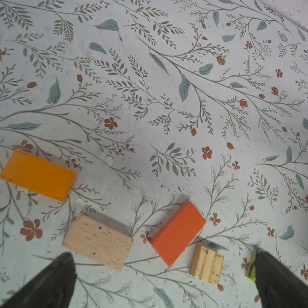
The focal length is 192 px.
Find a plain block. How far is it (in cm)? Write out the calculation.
Location: (98, 242)
Opposite edges: (70, 228), (127, 256)
Apparent span = √((127 − 70)² + (256 − 228)²) = 64 px
True span ≈ 5.8 cm
Depth = focal length × true span / apparent span = 192 × 5.8 / 64 = 17.4 cm
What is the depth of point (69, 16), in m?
0.249
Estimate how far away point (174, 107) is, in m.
0.260
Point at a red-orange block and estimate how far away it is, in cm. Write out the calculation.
Location: (178, 233)
Opposite edges: (159, 254), (198, 211)
Apparent span = √((198 − 159)² + (254 − 211)²) = 58 px
True span ≈ 6.0 cm
Depth = focal length × true span / apparent span = 192 × 6.0 / 58 = 19.9 cm
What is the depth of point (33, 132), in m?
0.202
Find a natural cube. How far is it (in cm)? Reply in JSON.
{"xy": [206, 264], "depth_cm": 20.5}
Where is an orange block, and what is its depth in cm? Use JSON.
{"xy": [37, 175], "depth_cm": 18.1}
